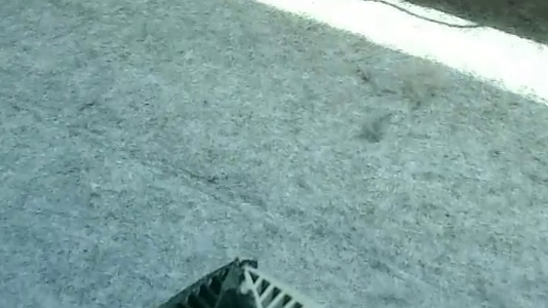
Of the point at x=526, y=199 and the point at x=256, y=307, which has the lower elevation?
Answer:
The point at x=526, y=199
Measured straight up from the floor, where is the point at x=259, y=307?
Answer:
Around 0.096 metres
